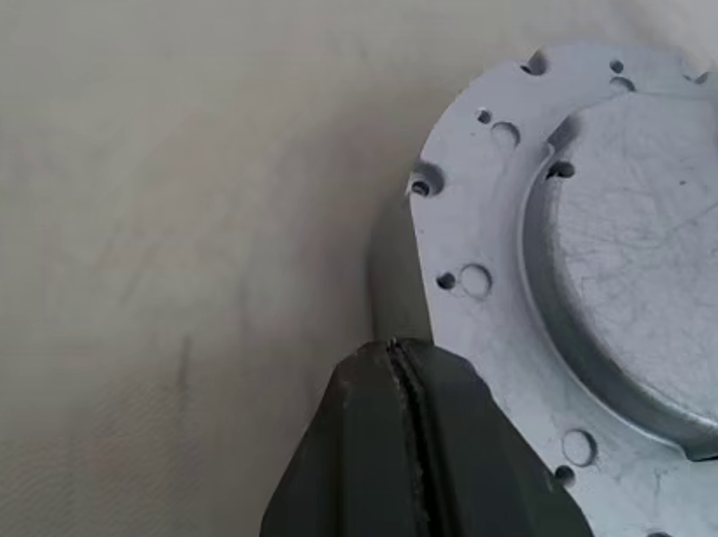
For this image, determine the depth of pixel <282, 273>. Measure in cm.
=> Pixel <282, 273> sits about 12.4 centimeters away.
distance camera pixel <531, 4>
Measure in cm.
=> About 20.3 centimeters.
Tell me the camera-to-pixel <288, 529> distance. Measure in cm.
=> Approximately 6.2 centimeters.
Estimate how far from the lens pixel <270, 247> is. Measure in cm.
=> I'd say 12.6 centimeters.
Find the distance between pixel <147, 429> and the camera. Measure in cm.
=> Maybe 10.1 centimeters.
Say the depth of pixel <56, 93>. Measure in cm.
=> It's 12.1 centimeters away.
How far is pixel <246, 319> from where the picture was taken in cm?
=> Maybe 11.7 centimeters.
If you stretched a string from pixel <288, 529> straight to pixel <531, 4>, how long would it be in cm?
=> They're about 18.1 centimeters apart.
